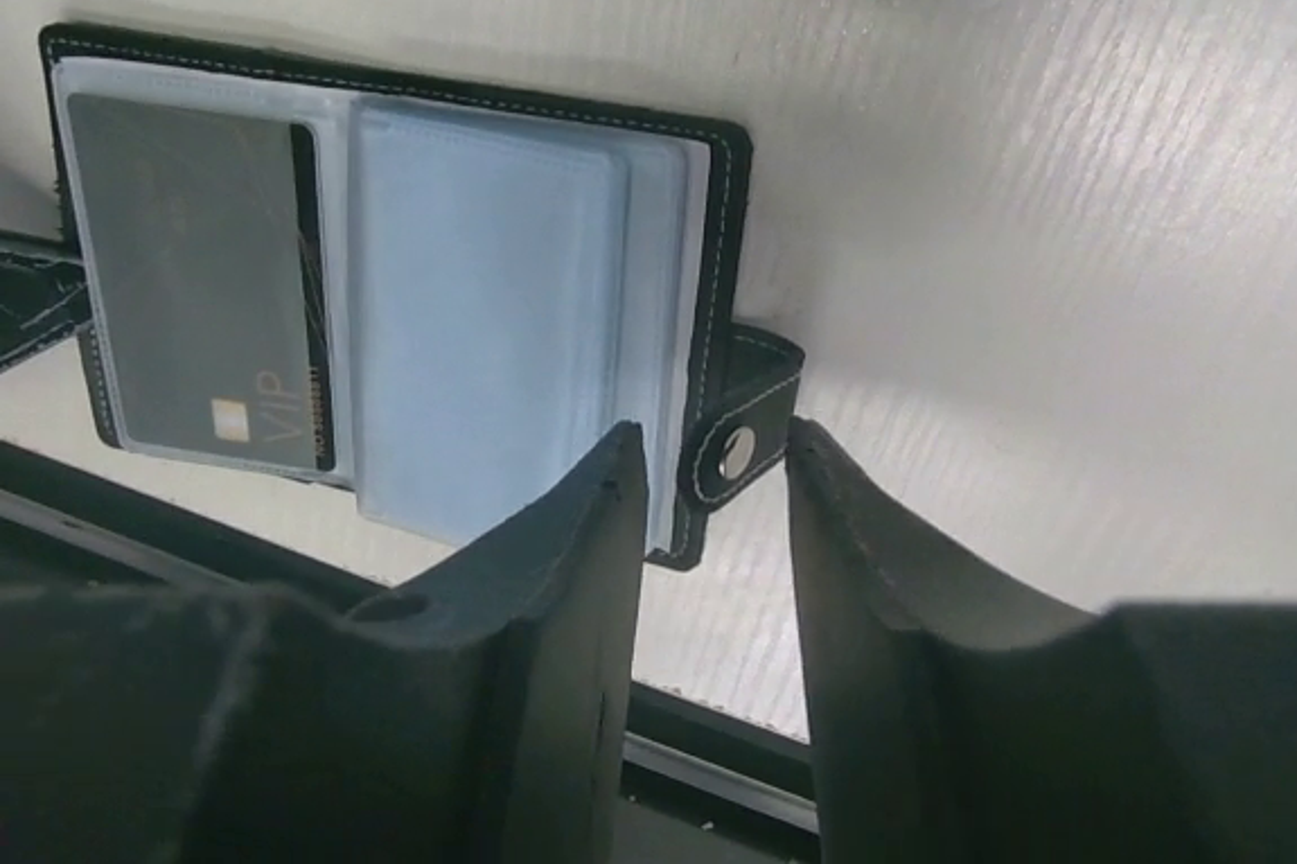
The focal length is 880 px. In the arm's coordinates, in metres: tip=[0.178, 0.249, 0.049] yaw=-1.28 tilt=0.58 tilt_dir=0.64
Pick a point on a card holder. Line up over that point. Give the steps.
Card holder: at (549, 265)
Where the gripper would land: (765, 342)
Error right in the image ≈ -0.044 m
Error up in the image ≈ 0.016 m
Image right, in the arm's axes = (cos(yaw), sin(yaw)) = (cos(-1.28), sin(-1.28)) = (0.287, -0.958)
Image up, in the arm's axes = (-sin(yaw), cos(yaw)) = (0.958, 0.287)
Move = error right * image right + error up * image up = -0.044 * (0.287, -0.958) + 0.016 * (0.958, 0.287) = (0.003, 0.047) m
New position = tip + move = (0.178, 0.249) + (0.003, 0.047) = (0.181, 0.296) m
Length of the move = sqrt(0.003^2 + 0.047^2) = 0.047 m
Lined up to begin with (within 0.02 m)? 0.047 >= 0.02, so no
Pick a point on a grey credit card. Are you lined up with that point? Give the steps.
Grey credit card: at (197, 204)
Where the gripper would land: (765, 342)
Error right in the image ≈ -0.126 m
Error up in the image ≈ 0.026 m
Image right, in the arm's axes = (cos(yaw), sin(yaw)) = (cos(-1.28), sin(-1.28)) = (0.287, -0.958)
Image up, in the arm's axes = (-sin(yaw), cos(yaw)) = (0.958, 0.287)
Move = error right * image right + error up * image up = -0.126 * (0.287, -0.958) + 0.026 * (0.958, 0.287) = (-0.011, 0.128) m
New position = tip + move = (0.178, 0.249) + (-0.011, 0.128) = (0.167, 0.377) m
Length of the move = sqrt((-0.011)^2 + 0.128^2) = 0.128 m
Lined up (within 0.02 m)? 0.128 >= 0.02, so no
